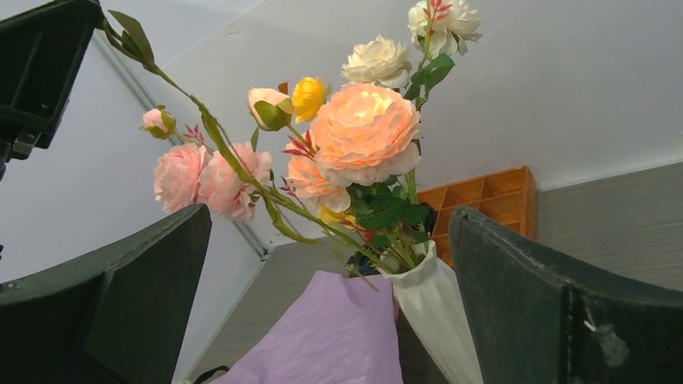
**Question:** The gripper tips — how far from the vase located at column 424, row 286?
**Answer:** 33.9cm.

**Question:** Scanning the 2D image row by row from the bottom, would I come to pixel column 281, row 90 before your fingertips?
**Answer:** No.

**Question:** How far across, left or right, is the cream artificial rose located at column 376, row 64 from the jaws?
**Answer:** Right by 4.2cm.

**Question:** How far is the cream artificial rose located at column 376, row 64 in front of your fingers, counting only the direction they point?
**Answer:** 22.7cm.

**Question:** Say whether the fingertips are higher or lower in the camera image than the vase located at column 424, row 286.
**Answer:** Higher.

